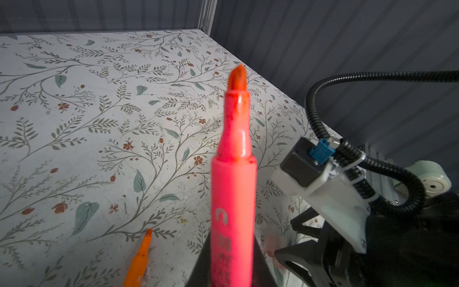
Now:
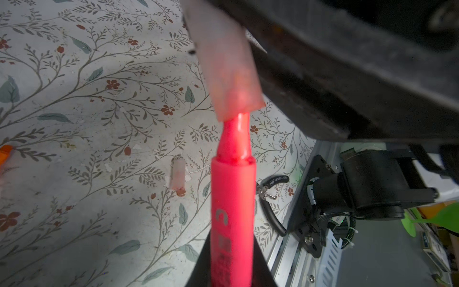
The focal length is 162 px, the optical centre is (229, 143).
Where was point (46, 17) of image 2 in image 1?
[148, 118]
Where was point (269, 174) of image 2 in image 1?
hidden
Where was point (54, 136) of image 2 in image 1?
[172, 214]
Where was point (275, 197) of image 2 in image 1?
hidden
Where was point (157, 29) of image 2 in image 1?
[214, 106]
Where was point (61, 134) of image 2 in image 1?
[175, 211]
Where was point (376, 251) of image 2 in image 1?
out of view
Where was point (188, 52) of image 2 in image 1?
hidden
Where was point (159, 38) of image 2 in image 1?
[218, 113]
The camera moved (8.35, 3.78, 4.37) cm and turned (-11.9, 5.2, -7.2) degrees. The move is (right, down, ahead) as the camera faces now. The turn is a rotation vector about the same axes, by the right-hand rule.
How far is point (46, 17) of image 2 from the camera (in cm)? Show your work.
Match in image 1: (148, 118)
Lens distortion: small, but non-square pixels can throw off triangulation
Depth: about 21.3 cm
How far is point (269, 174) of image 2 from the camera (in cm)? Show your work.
Match in image 1: hidden, so can't triangulate
Depth: about 29.5 cm
